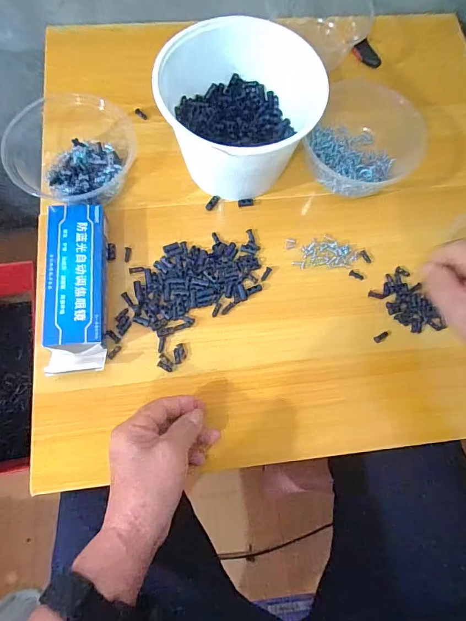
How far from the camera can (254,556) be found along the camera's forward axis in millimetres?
791

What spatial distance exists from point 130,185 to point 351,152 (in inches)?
10.73

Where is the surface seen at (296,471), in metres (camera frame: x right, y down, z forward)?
(0.133, 0.341, 0.821)

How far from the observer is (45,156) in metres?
0.467

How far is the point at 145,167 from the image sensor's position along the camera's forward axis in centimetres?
47.7

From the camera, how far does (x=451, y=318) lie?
31.3 centimetres

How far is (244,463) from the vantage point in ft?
1.252

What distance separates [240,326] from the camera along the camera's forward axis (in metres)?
0.419

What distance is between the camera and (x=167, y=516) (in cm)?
29.8

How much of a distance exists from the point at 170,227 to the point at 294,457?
28.6 cm

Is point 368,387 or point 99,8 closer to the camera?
point 368,387

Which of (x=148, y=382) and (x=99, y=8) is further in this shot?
(x=99, y=8)

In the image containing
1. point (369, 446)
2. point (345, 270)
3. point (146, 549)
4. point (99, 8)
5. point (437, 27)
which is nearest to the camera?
point (146, 549)

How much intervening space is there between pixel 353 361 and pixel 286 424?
99 millimetres

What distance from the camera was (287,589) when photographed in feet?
2.497

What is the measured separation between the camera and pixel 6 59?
0.576m

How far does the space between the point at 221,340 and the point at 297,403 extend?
102 millimetres

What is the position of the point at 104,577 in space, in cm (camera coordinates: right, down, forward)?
(-8.5, 17.7, 25.8)

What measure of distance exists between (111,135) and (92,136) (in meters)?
0.023

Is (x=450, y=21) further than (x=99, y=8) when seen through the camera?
Yes

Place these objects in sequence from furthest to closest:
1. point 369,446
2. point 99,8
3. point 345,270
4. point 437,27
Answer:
point 437,27 → point 99,8 → point 345,270 → point 369,446

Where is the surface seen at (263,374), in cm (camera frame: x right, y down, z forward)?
(3.1, 6.7, 40.6)

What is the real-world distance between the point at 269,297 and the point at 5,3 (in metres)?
0.518
